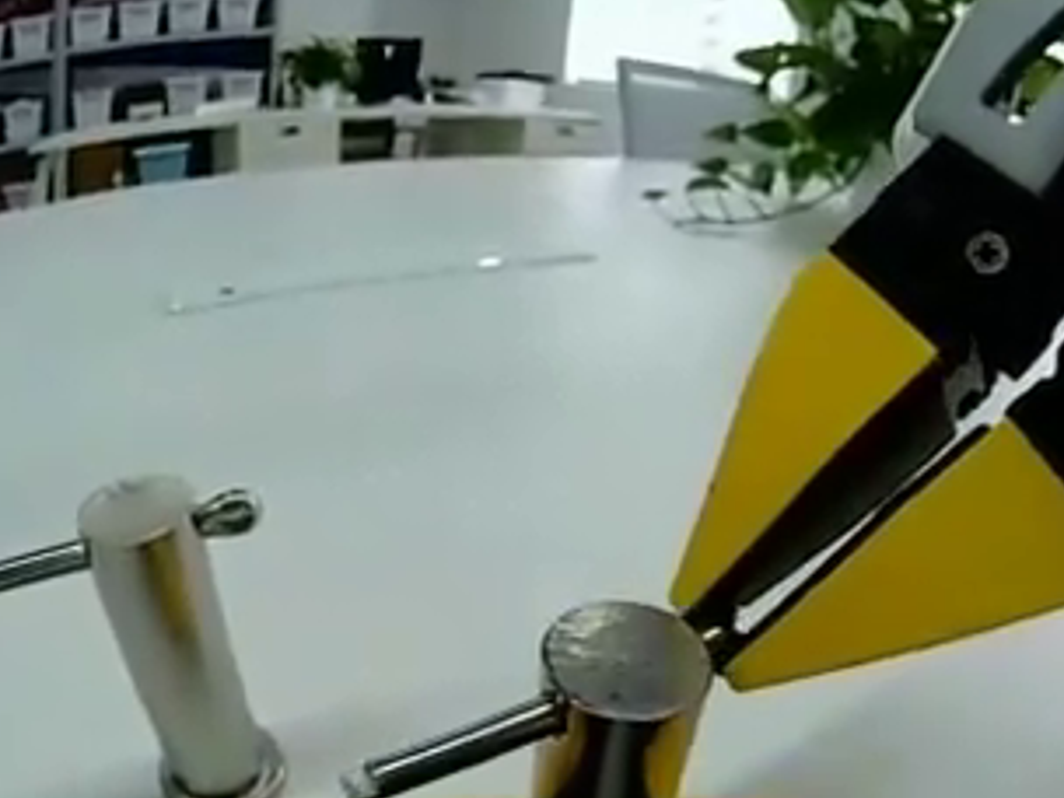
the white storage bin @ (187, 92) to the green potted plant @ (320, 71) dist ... 186.3 cm
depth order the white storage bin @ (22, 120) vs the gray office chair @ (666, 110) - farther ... The white storage bin
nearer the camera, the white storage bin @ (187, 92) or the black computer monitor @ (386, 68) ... The black computer monitor
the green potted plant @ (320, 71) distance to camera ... 269.6 cm
